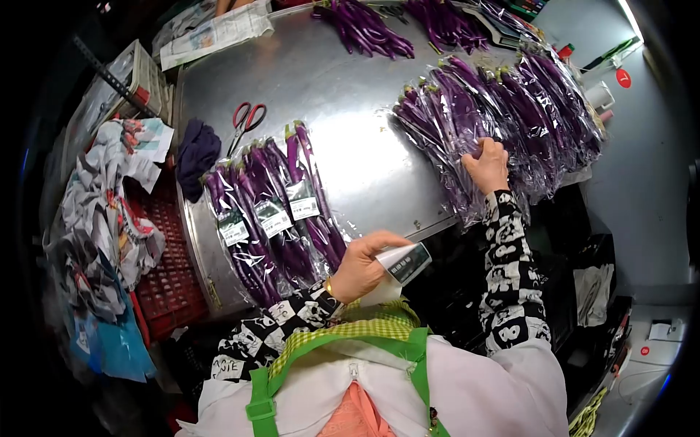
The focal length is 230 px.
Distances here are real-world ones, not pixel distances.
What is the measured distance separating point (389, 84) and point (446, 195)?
39.1 cm

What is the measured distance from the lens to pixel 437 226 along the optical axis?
0.557 m

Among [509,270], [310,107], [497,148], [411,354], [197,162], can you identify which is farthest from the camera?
[310,107]

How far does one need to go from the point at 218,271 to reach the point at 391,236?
1.573 ft

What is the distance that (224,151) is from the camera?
0.525m

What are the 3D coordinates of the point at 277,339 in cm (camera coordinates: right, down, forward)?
(-12.4, 17.6, 27.4)

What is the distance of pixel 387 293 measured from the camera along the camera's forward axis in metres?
0.332

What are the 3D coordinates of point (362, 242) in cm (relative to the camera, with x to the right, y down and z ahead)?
(0.0, 3.3, 30.1)

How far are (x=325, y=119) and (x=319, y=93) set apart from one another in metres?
0.102

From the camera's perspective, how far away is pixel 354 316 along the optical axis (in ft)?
1.283

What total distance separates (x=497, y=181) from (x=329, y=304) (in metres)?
0.350

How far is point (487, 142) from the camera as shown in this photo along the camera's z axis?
376 mm

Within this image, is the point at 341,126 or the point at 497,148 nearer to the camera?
the point at 497,148

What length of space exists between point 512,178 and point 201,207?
89.7 centimetres

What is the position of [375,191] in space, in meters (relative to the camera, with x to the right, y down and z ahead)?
(0.032, -0.067, 0.561)

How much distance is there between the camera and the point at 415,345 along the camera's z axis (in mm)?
183

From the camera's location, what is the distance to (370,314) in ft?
1.290

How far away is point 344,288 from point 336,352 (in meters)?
0.099

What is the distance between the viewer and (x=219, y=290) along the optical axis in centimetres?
48.2

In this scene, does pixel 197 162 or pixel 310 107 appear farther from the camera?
pixel 310 107

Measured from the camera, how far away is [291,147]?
0.511m

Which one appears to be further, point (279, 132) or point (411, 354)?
point (279, 132)

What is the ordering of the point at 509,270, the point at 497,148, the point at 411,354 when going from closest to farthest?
the point at 411,354 < the point at 509,270 < the point at 497,148
